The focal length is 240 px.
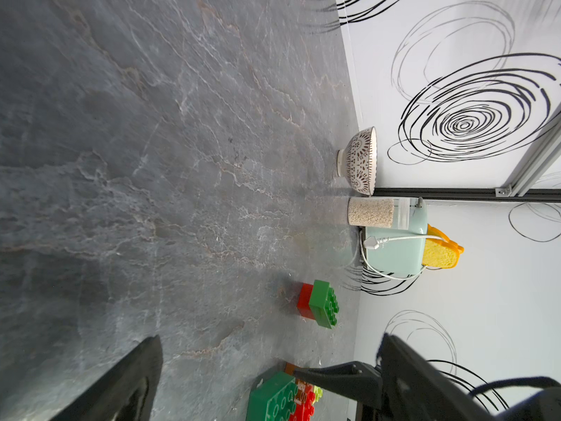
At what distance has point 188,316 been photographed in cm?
14.2

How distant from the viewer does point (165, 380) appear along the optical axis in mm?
129

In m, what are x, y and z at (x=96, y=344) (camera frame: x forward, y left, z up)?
(0.097, 0.080, -0.054)

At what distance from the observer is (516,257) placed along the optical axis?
72.3 centimetres

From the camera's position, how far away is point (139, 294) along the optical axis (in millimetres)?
114

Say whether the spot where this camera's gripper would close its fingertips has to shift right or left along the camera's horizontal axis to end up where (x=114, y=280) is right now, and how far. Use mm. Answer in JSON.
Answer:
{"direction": "left", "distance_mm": 71}

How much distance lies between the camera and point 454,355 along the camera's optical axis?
27.16 inches

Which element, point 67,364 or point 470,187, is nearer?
point 67,364

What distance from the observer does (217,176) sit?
16.1 centimetres

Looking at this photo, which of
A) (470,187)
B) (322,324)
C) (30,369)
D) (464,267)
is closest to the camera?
(30,369)

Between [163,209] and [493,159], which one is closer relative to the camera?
[163,209]

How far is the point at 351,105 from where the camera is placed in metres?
0.53

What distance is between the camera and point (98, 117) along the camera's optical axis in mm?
95

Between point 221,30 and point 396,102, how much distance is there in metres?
0.55

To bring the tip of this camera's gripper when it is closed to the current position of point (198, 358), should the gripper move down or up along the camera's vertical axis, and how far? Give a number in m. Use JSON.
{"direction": "down", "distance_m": 0.040}

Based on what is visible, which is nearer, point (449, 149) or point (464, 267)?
point (449, 149)

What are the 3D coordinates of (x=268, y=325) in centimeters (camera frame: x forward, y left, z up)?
(23.6, 1.3, -10.8)

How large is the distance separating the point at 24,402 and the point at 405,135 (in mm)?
785

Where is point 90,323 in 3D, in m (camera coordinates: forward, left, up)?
(0.095, 0.080, -0.045)

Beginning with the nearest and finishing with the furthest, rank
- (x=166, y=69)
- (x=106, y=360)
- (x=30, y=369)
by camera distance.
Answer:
(x=30, y=369) → (x=106, y=360) → (x=166, y=69)

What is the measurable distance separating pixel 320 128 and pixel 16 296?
346mm

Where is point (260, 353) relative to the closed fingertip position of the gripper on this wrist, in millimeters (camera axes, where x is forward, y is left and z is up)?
(128, 15, -77)

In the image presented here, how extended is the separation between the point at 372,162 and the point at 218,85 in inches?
15.81

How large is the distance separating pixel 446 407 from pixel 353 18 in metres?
0.55

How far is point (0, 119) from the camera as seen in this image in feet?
0.23

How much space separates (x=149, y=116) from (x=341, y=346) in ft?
1.97

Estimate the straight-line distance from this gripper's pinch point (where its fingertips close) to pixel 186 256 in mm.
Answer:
73
